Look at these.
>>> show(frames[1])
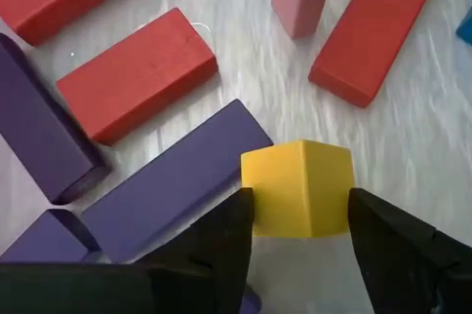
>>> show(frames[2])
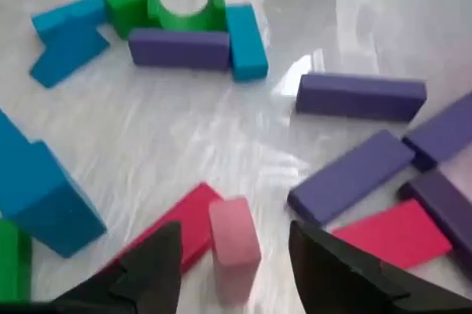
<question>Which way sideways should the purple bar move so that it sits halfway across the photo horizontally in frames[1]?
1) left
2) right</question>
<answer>2) right</answer>
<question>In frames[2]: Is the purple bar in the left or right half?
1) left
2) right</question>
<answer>2) right</answer>
